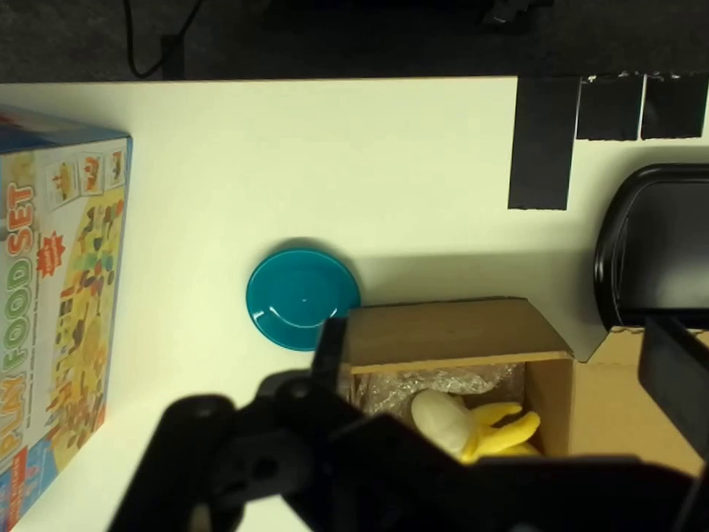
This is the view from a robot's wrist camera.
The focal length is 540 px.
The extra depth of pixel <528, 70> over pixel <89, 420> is 57 centimetres.
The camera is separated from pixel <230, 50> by 110 centimetres.
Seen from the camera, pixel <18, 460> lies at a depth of 39 centimetres.
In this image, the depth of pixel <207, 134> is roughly 45 centimetres.
